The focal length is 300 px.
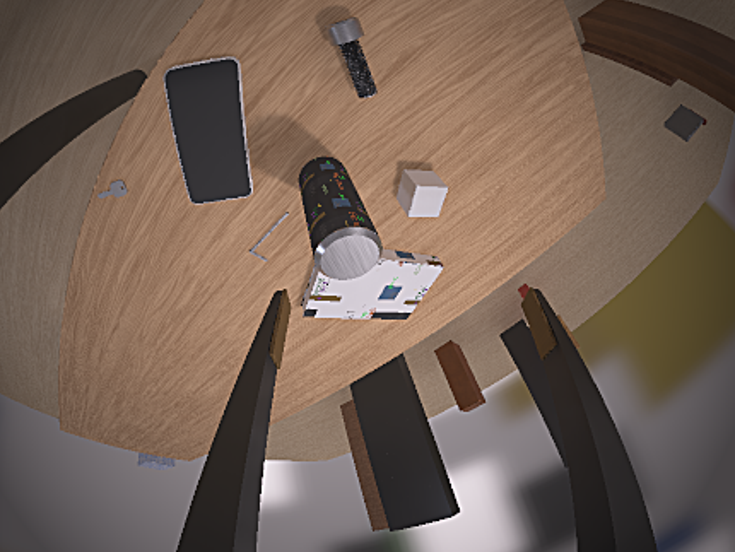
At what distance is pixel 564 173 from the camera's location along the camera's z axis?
15.82 inches

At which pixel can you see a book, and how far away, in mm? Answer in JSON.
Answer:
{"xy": [375, 289], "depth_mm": 439}

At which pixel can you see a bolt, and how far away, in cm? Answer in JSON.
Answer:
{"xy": [352, 53], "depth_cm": 20.8}

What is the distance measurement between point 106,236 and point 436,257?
46.4 centimetres

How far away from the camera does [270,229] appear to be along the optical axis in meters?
0.340

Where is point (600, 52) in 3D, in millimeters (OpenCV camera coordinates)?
(1042, -965, 780)

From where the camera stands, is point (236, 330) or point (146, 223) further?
point (236, 330)

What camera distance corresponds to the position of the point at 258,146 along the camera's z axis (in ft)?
0.876

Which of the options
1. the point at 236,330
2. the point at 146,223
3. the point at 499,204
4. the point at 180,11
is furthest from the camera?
the point at 180,11

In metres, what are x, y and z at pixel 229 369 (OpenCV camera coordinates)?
(-0.274, 0.190, 0.544)

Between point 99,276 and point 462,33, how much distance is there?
53.4 cm

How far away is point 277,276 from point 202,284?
0.353 feet

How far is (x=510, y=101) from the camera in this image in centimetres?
29.5

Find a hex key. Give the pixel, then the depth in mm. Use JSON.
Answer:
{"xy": [267, 234], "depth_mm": 343}

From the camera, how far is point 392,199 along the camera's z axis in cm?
36.0

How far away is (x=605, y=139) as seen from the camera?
1.300m

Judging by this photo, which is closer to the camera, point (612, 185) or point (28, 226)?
point (28, 226)

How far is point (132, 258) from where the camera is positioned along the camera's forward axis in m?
0.305

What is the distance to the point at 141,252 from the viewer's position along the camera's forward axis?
303mm

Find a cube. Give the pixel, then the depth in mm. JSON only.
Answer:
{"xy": [421, 193], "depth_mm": 315}

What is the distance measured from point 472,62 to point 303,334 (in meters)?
0.476

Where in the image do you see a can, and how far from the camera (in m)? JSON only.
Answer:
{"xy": [337, 221], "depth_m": 0.215}

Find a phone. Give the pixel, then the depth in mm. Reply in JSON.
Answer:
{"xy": [209, 129], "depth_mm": 230}
